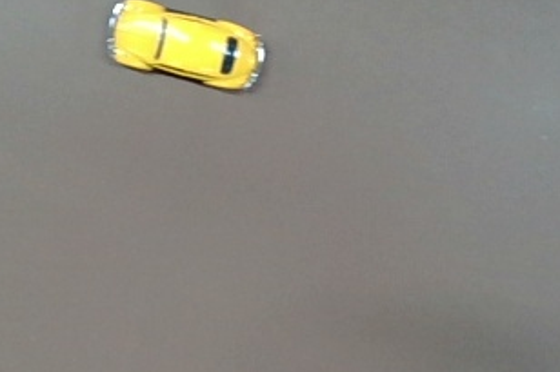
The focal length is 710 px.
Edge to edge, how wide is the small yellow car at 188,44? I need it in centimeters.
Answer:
4
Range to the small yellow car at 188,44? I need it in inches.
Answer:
20
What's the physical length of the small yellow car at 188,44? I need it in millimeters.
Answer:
115
